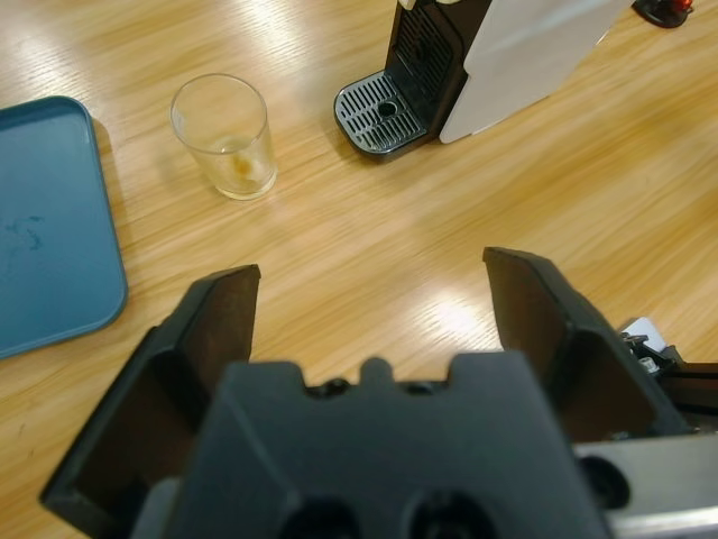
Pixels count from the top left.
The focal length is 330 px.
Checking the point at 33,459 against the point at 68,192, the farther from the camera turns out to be the point at 68,192.
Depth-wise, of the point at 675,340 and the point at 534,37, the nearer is the point at 534,37.
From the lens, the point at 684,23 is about 46 centimeters away.
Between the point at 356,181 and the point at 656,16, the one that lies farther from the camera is the point at 656,16.
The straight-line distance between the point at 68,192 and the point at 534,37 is 43 centimeters.
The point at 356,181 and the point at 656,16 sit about 51 centimeters from each other.
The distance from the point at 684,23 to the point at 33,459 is 95 centimeters.
